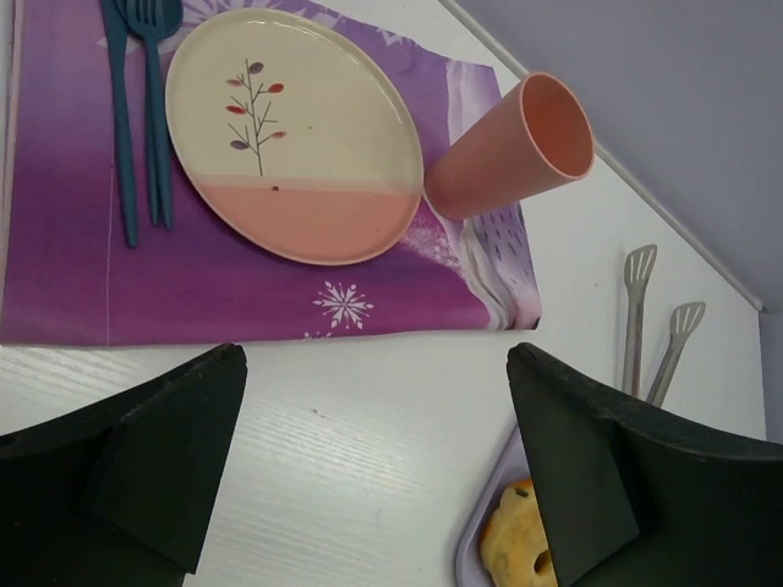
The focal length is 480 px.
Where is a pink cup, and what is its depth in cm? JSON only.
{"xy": [508, 153], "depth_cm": 35.0}
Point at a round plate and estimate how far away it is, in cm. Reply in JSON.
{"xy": [293, 135], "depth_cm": 36.1}
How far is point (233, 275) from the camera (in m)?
0.31
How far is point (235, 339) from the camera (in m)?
0.31
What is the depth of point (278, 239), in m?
0.33
